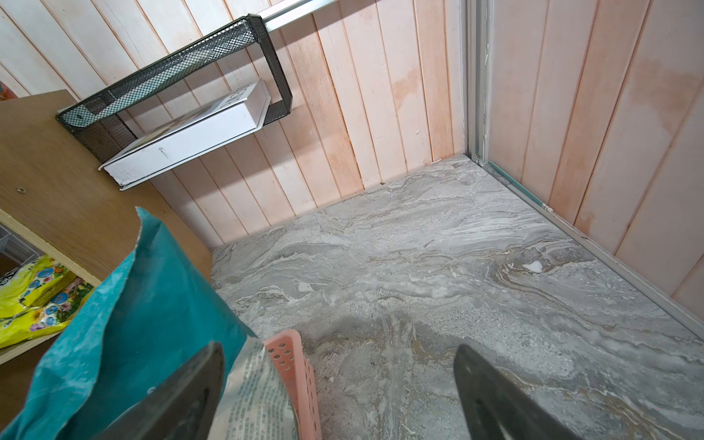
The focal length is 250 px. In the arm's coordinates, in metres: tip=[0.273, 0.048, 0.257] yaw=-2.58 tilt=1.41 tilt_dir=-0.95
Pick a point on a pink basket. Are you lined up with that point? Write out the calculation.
Pink basket: at (284, 347)
Spot straight below the gripper: below the image
Error right in the image ≈ -0.145 m
Error up in the image ≈ 0.117 m
Image right, in the arm's axes = (cos(yaw), sin(yaw)) = (cos(-2.58), sin(-2.58)) = (-0.846, -0.533)
Image up, in the arm's axes = (-sin(yaw), cos(yaw)) = (0.533, -0.846)
Move = error right * image right + error up * image up = -0.145 * (-0.846, -0.533) + 0.117 * (0.533, -0.846) = (0.185, -0.022) m
New position = tip + move = (0.273, 0.048) + (0.185, -0.022) = (0.458, 0.026) m
Distance to move = sqrt(0.185^2 + (-0.022)^2) = 0.186 m
Lined up (within 0.02 m)? 0.186 >= 0.02, so no
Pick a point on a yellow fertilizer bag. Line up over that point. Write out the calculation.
Yellow fertilizer bag: at (47, 281)
Spot straight below the gripper: below the image
Error right in the image ≈ -0.384 m
Error up in the image ≈ 0.150 m
Image right, in the arm's axes = (cos(yaw), sin(yaw)) = (cos(-2.58), sin(-2.58)) = (-0.846, -0.533)
Image up, in the arm's axes = (-sin(yaw), cos(yaw)) = (0.533, -0.846)
Move = error right * image right + error up * image up = -0.384 * (-0.846, -0.533) + 0.150 * (0.533, -0.846) = (0.405, 0.078) m
New position = tip + move = (0.273, 0.048) + (0.405, 0.078) = (0.678, 0.126) m
Distance to move = sqrt(0.405^2 + 0.078^2) = 0.412 m
Lined up before moving (within 0.02 m)? 0.412 >= 0.02, so no
